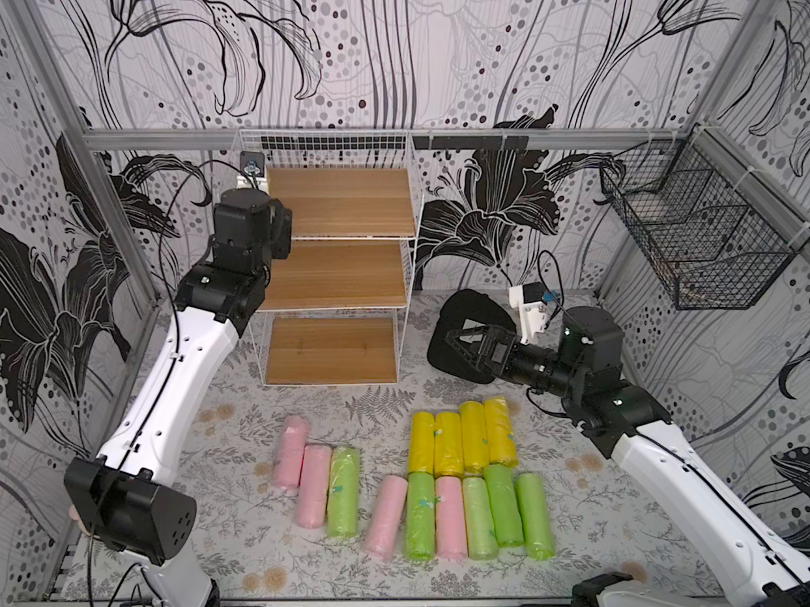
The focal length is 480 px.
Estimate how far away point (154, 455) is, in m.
0.446
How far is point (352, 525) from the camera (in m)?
0.835
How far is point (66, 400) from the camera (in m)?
0.920
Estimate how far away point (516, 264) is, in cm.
121.9
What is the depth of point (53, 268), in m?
0.872
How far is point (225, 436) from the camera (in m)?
0.984
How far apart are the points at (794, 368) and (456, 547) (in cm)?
59.9
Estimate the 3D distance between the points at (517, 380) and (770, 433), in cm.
47.5
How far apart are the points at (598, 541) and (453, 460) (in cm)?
28.5
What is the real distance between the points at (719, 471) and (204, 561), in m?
0.952
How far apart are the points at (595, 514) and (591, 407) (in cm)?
42.8
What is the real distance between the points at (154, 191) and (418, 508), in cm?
85.7
